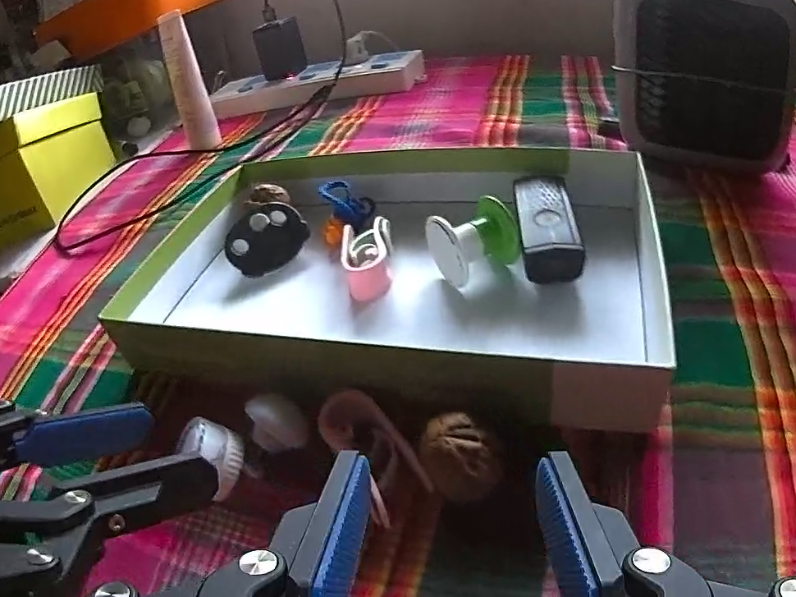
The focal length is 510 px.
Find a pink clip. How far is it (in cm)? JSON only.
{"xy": [371, 437], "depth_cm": 16.7}
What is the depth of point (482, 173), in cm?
26.4
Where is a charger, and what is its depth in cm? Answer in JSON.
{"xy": [279, 49], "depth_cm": 46.0}
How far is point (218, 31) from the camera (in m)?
0.589
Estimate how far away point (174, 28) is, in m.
0.343
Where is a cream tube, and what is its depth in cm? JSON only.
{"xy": [190, 84], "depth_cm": 38.1}
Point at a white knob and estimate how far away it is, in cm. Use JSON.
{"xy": [276, 420], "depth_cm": 16.4}
